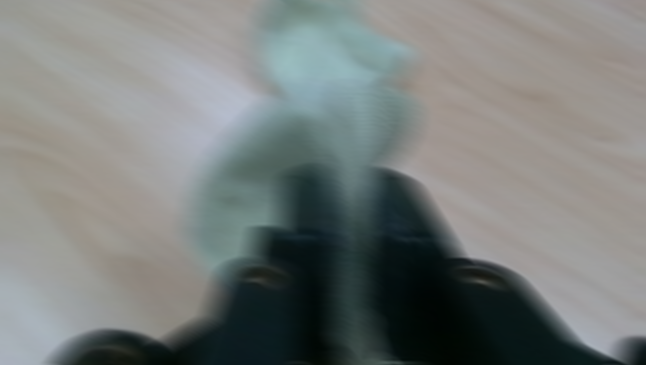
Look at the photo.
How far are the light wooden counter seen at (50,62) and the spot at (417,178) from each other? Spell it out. Eight inches.
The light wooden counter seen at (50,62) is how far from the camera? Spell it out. Ten inches.
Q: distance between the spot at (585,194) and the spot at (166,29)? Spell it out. Ten inches.
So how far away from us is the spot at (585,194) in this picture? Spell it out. Ten inches.
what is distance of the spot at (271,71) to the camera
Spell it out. Ten inches.
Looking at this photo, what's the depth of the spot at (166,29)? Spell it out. Ten inches.
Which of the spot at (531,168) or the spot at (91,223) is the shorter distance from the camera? The spot at (91,223).
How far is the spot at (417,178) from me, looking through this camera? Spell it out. Nine inches.
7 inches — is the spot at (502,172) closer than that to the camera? Nope.
